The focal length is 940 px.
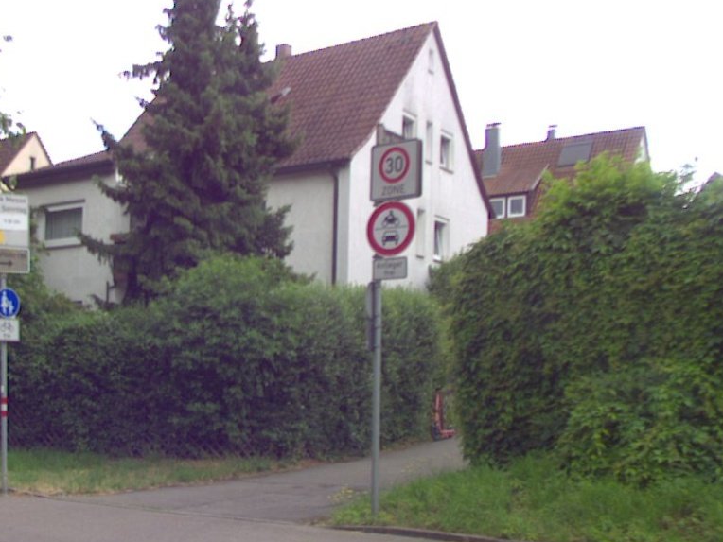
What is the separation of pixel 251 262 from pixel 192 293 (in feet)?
8.49

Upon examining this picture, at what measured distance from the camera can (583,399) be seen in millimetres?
11324

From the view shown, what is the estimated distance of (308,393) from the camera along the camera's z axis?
17361 mm

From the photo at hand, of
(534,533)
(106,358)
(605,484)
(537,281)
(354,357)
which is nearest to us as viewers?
(534,533)

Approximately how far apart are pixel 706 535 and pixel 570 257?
166 inches

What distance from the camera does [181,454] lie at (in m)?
16.4

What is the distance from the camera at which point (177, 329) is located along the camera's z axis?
15.8m

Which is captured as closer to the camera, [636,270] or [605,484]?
[605,484]

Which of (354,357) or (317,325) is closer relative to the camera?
(317,325)

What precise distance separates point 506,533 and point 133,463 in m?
8.55

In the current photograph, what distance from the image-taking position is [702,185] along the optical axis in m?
12.1

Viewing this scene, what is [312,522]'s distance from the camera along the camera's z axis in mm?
10290

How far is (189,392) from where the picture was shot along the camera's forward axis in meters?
16.2

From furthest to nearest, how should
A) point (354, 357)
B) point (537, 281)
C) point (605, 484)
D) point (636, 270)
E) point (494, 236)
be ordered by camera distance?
1. point (354, 357)
2. point (494, 236)
3. point (537, 281)
4. point (636, 270)
5. point (605, 484)

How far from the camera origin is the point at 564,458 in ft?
35.3

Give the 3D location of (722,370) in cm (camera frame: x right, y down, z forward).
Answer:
(361, 103, 1065)

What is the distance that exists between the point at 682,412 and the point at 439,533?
2.75 meters

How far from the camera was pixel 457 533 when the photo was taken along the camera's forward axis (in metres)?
9.27

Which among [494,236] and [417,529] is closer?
[417,529]

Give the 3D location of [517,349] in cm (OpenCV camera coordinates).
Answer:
(195, 101, 1290)

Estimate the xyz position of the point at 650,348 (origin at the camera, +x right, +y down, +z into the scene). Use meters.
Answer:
(3.12, 0.87, 11.40)

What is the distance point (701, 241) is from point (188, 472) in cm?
782

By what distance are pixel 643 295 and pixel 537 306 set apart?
130 cm
